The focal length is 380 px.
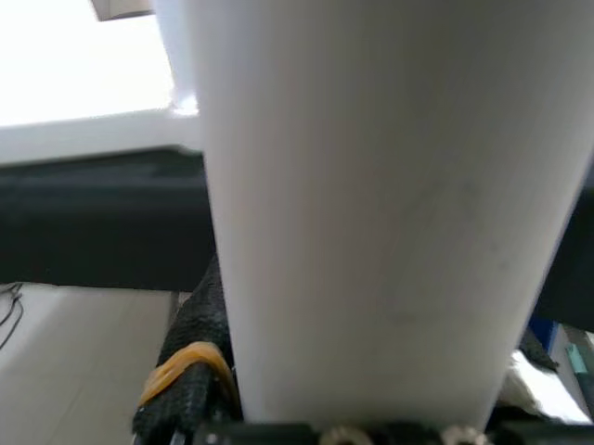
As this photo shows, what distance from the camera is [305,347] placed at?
0.208 ft

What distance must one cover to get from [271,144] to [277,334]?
33 mm

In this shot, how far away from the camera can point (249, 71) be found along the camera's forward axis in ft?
0.159

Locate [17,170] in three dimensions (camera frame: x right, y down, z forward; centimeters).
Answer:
(-21.7, -3.8, 29.0)

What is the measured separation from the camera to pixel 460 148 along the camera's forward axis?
0.047 m

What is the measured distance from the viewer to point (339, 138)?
0.158 ft

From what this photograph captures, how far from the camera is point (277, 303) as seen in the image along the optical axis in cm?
6.2

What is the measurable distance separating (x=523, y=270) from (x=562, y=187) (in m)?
0.014

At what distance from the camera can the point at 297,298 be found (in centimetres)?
6.0

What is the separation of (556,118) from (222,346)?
0.205ft

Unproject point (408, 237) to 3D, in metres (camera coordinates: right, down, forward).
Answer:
(0.016, 0.003, 0.053)

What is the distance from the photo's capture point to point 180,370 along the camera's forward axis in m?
0.065

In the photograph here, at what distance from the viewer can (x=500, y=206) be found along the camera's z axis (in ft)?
0.168

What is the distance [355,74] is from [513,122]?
0.021 meters

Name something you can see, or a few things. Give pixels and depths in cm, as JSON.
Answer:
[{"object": "leg", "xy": [371, 205], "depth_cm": 5.1}]
